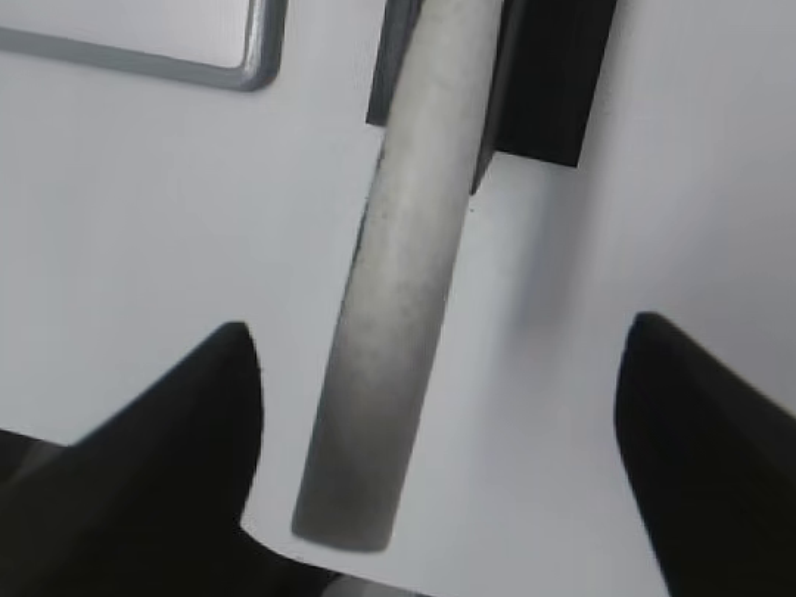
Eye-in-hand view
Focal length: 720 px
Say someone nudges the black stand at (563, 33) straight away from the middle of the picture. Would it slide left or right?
Right.
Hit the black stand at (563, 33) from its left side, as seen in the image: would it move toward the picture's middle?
No.
